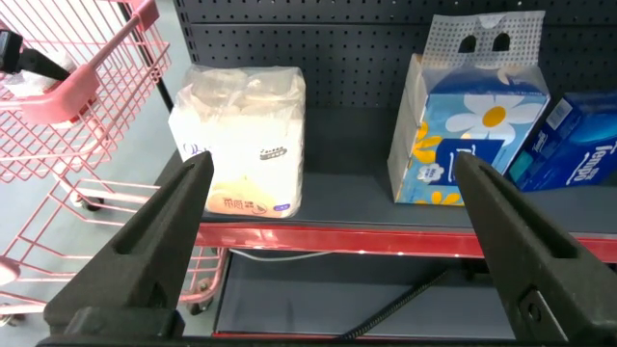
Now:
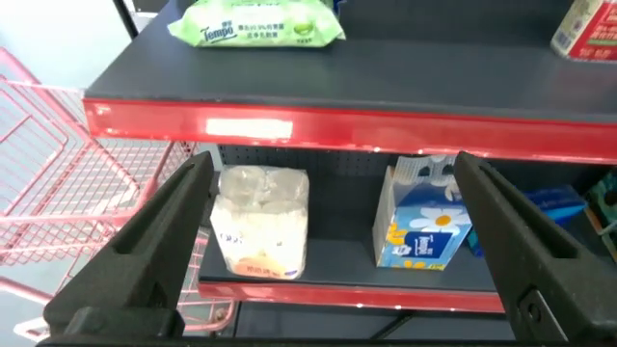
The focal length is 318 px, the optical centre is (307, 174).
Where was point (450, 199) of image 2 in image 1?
[506, 82]
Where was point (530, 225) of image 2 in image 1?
on the gripper
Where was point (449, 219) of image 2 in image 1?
[503, 114]
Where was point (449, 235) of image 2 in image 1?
[499, 145]
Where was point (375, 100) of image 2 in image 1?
out of view
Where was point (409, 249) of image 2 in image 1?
[440, 171]
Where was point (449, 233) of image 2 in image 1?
[500, 141]
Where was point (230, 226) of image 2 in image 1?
[197, 133]
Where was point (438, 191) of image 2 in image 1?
[487, 74]
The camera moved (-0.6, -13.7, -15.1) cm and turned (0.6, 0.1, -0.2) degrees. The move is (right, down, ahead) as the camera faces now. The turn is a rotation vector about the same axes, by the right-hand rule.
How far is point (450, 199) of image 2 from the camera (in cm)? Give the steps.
Same point in image 1: (506, 82)
Lens distortion: small
With the camera's turn undone = (506, 82) rotated by (-0.6, -0.1, 0.2) degrees = (505, 86)
Shift in y = 86 − 199 = -113 px
Pixels from centre = 86 − 174 = -88 px
Depth = (focal length × move down − pixels from centre × move ahead) / shift = (318 × (-13.7) − (-88) × (-15.1)) / (-113) = (-4356.6 − 1328.8) / (-113) = -5685.4 / (-113) = 50.3 cm
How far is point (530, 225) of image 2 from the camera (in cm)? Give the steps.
Same point in image 1: it moves with the camera, so can't triangulate
Depth by eye ≈ 9.1 cm
